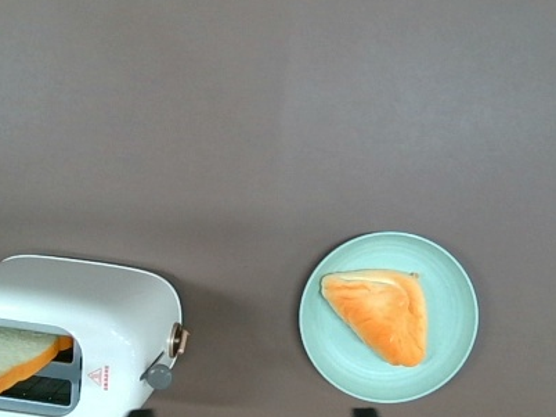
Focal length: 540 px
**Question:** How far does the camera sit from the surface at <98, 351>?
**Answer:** Approximately 18.5 inches.

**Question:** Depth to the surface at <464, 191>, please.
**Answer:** Approximately 23.2 inches.

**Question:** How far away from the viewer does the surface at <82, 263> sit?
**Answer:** Approximately 23.8 inches.

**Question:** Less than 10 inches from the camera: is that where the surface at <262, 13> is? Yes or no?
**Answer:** No.

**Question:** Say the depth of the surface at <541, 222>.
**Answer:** Approximately 23.1 inches.

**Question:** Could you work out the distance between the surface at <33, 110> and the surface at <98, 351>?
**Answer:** Approximately 11.9 inches.

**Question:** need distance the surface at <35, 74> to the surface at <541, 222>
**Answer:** Approximately 23.3 inches.

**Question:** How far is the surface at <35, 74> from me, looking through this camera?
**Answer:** Approximately 24.1 inches.

